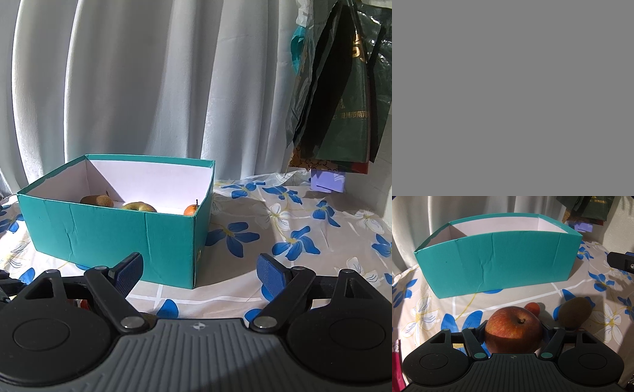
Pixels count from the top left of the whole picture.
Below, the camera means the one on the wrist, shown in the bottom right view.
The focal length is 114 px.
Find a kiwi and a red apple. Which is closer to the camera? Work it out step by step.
Kiwi: pixel (574, 314), depth ≈ 14.3 cm
Red apple: pixel (513, 325), depth ≈ 10.0 cm
Compare the depths: 10.0 < 14.3
Closer to the camera: red apple
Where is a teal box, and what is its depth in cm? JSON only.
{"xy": [497, 262], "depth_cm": 16.4}
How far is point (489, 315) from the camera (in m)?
0.175
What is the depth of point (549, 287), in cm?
21.8
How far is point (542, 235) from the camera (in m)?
0.143
